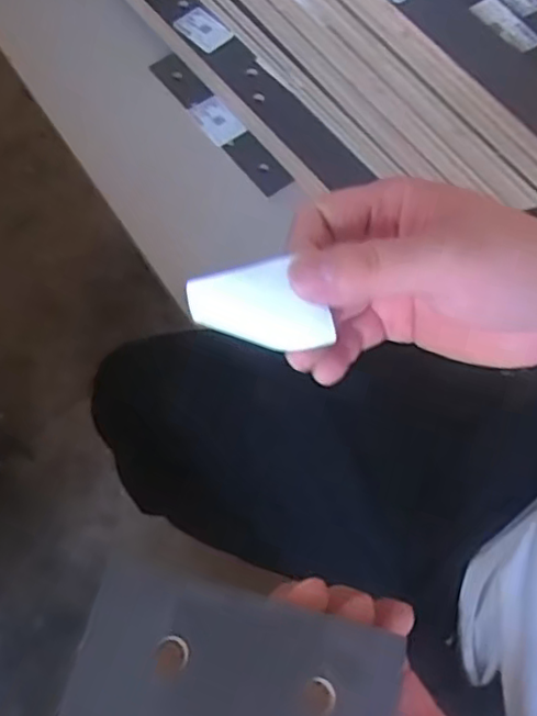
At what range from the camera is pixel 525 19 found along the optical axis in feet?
1.84

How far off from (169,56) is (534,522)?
632 millimetres

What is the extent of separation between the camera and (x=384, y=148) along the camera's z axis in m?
0.65

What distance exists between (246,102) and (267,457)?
40.4 cm

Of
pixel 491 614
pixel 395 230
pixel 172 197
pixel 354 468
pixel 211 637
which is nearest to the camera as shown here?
pixel 211 637

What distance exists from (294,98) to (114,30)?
0.838 ft

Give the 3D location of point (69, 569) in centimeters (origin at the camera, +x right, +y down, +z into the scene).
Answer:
(-33.6, 35.4, 120.6)

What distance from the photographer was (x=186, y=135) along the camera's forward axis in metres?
0.76

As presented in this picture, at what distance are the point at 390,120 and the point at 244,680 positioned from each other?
0.50 m

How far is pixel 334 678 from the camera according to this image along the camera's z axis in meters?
0.28

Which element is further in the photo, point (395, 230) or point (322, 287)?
point (395, 230)

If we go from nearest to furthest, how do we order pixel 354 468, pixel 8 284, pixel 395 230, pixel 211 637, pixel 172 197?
pixel 211 637, pixel 395 230, pixel 354 468, pixel 172 197, pixel 8 284

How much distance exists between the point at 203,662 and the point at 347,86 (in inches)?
21.50

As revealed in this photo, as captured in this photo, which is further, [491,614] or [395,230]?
[491,614]

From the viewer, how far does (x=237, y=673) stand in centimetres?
27.1

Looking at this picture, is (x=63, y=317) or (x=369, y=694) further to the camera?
(x=63, y=317)

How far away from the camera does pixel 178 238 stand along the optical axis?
2.388 ft

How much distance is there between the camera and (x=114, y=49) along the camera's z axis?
0.79 m

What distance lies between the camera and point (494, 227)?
0.29m

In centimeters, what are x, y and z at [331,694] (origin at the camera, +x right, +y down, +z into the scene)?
(2.3, 12.5, 27.5)

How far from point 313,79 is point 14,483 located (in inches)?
33.47

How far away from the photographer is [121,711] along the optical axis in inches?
10.13

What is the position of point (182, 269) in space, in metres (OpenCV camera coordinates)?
(-0.090, -0.094, 0.730)
